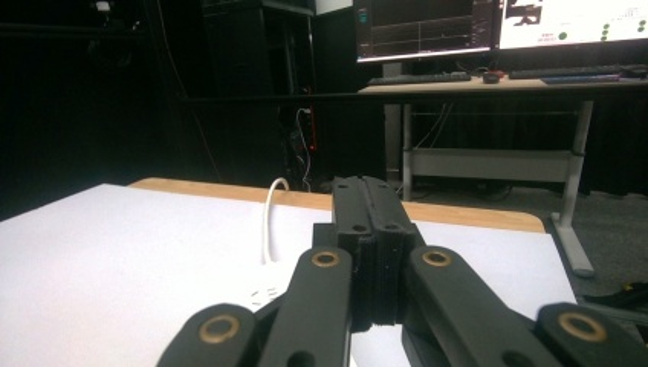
Q1. Which is at a greater distance from the camera, point [581, 19] or point [344, 168]?
A1. point [344, 168]

Q2. Tell which is farther away: point [639, 213] or point [421, 286].
A2. point [639, 213]

Q3. How much further from the lens than point [534, 168] is point [353, 74]?
A3. 0.50 m

